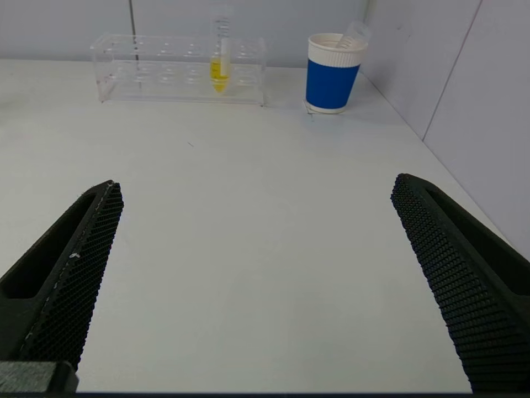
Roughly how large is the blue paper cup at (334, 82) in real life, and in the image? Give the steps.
Real size ~ 11.1 cm
Opposite edges: (333, 113), (338, 34)
Size in the image = sqrt((338 - 333)**2 + (113 - 34)**2) = 79 px
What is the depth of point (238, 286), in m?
0.27
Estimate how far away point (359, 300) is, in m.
0.26
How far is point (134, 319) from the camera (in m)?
0.24
